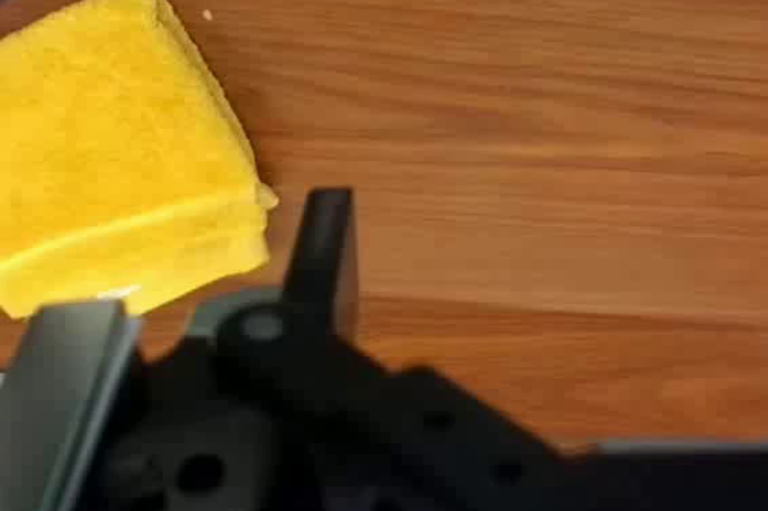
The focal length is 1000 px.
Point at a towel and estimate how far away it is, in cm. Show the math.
Pixel: (69, 148)
Endpoints: (5, 37), (144, 314)
Apparent size = √((144 - 5)² + (314 - 37)²) = 310 px
True size ≈ 17.2 cm
Depth = focal length · true size / apparent size = 1000 · 17.2 / 310 = 55.5 cm
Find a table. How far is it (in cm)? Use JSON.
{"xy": [565, 67], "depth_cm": 54.1}
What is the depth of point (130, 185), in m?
0.523
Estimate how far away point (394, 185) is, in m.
0.569
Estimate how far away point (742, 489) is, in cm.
9.0
